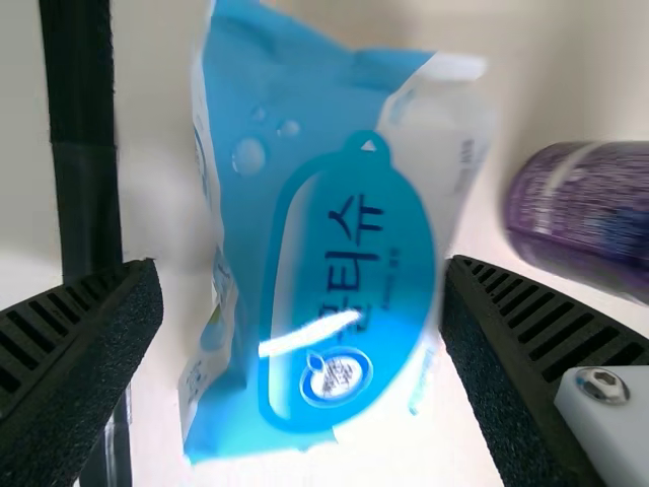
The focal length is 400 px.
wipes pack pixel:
(345, 217)
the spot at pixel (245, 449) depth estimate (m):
0.110
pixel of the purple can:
(588, 213)
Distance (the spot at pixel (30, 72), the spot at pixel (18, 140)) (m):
0.021
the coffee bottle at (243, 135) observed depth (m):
Not found
